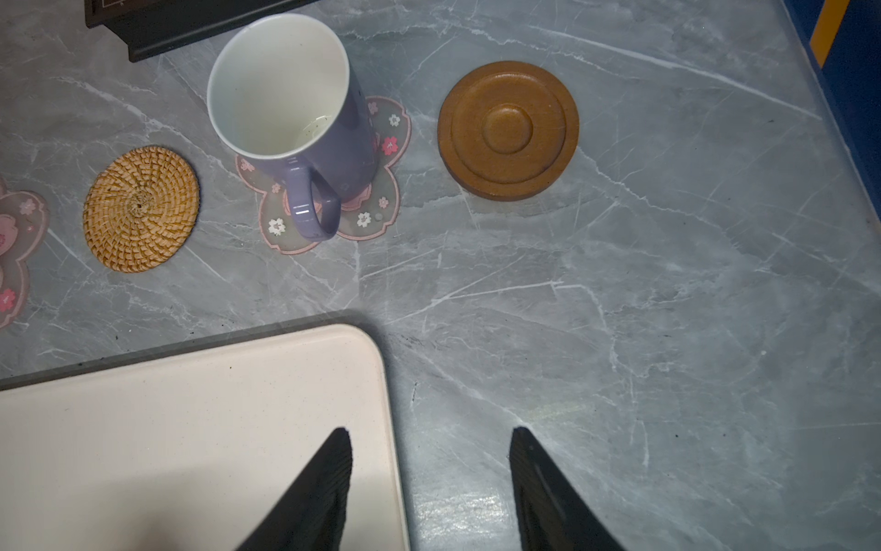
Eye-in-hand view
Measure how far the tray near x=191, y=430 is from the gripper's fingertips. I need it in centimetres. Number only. 24.2
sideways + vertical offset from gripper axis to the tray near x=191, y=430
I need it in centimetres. left 18.1, down 12.5
